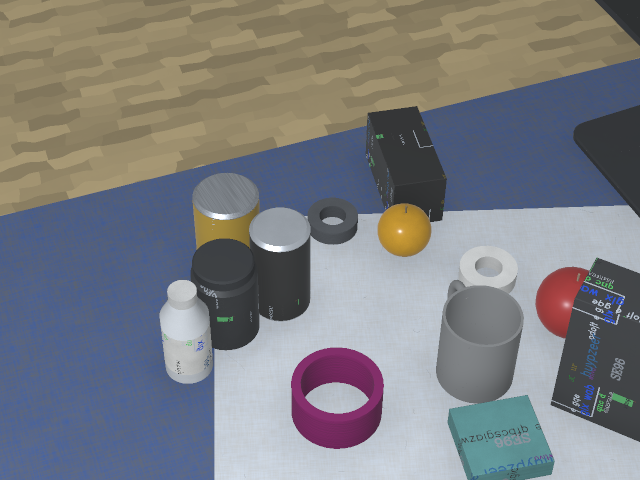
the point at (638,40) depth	1.6 m.
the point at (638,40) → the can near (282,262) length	0.6 m.
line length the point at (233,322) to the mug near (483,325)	0.3 m.
